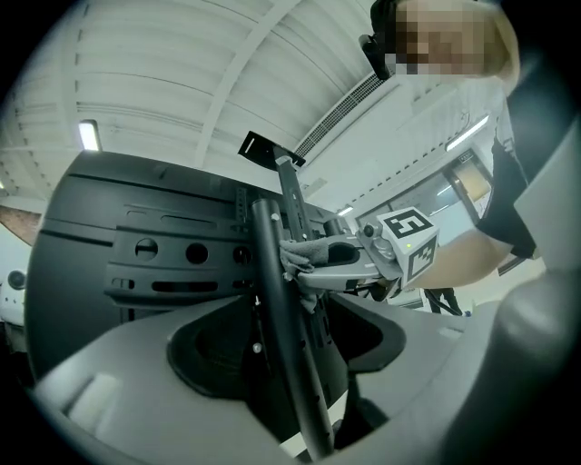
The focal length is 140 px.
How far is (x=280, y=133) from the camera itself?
1395 millimetres

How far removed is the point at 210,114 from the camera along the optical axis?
919 millimetres

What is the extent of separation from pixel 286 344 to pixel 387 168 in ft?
10.912

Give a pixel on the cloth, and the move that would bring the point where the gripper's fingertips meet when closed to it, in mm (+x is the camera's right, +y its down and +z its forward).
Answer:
[303,253], offset (8, -23, 55)

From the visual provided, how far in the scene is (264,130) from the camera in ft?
4.329

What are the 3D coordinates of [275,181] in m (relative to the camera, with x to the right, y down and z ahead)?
(-0.240, -0.771, 2.118)

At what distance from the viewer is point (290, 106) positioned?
44.44 inches

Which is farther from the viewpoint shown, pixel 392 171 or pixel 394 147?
pixel 392 171

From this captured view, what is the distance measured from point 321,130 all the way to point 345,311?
5.180 ft

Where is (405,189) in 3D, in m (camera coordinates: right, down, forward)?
(2.836, -0.988, 2.741)

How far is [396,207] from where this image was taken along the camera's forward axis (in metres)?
3.021

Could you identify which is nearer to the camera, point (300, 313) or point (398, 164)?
point (300, 313)

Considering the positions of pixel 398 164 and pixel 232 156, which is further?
pixel 398 164

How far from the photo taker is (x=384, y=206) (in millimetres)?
3227

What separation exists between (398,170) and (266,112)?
2.997 meters

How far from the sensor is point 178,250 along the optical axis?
0.151m

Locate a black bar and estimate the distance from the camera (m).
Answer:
[286, 345], 0.143 m

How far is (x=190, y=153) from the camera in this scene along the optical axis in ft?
4.165

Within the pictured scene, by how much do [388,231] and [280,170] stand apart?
32.3 cm
